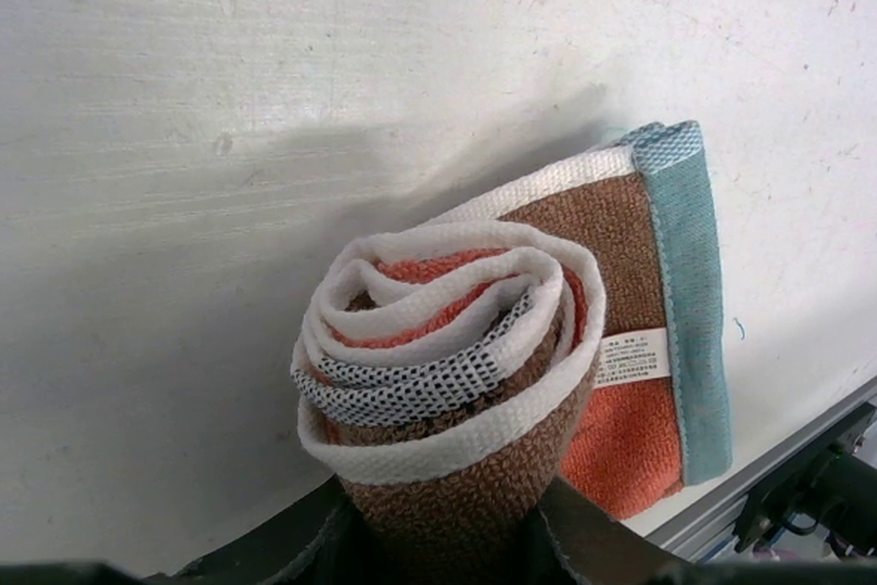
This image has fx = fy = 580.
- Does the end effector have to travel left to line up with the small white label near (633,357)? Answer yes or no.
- No.
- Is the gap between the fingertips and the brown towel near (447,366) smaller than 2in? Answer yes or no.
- No.
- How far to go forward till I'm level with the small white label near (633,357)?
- Approximately 1.9cm.
